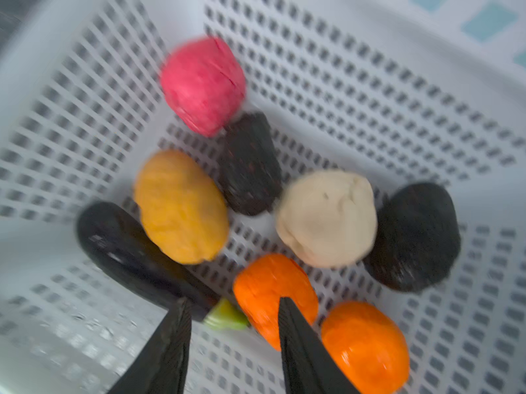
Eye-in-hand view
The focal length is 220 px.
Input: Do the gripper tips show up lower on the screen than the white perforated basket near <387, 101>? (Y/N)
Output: Y
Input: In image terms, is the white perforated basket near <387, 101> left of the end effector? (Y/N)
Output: N
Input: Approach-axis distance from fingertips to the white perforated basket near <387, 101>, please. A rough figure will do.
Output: ~4 inches
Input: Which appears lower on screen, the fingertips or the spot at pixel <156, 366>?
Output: the spot at pixel <156, 366>
